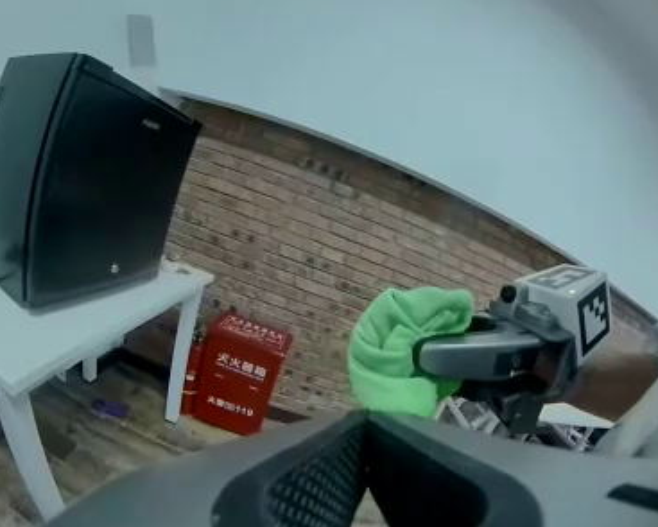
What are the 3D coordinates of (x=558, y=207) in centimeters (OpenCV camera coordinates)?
(110.3, -29.0, 102.5)

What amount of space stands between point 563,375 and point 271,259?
1142mm

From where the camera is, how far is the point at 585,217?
1029mm

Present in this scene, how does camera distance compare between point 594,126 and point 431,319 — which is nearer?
point 431,319

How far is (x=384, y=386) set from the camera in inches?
6.87

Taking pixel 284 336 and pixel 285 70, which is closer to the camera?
pixel 285 70

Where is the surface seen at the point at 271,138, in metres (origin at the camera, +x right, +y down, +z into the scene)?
(-0.253, -0.535, 1.106)

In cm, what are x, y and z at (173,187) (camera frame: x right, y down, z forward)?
(-44.4, -21.6, 71.2)

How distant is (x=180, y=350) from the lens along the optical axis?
1.03 metres

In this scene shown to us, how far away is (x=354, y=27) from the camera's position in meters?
0.91

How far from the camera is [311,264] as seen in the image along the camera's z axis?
1.21m

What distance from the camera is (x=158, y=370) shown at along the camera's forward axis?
1.33 meters

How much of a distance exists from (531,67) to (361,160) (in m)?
0.97

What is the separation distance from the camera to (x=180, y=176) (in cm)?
72.4

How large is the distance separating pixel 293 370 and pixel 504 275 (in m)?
1.18

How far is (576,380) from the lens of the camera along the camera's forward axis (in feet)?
0.59

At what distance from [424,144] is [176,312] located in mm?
1384

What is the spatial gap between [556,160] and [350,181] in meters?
1.01

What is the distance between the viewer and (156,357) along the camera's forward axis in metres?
1.32

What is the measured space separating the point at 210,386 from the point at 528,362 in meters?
1.28
